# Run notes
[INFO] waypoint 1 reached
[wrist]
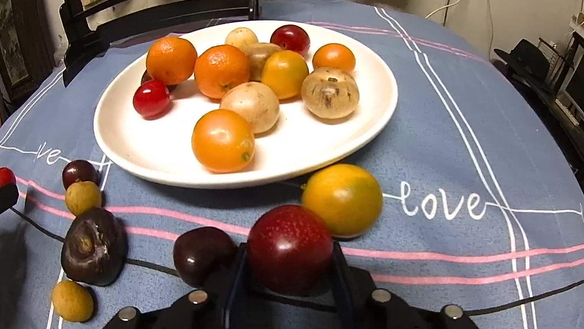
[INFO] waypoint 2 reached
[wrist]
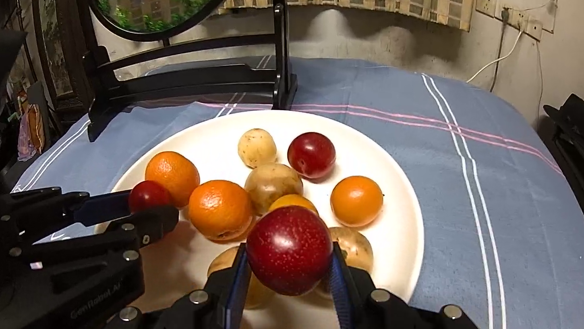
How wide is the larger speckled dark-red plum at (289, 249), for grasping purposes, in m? 0.037 m
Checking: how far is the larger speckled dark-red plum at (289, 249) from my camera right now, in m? 0.094 m
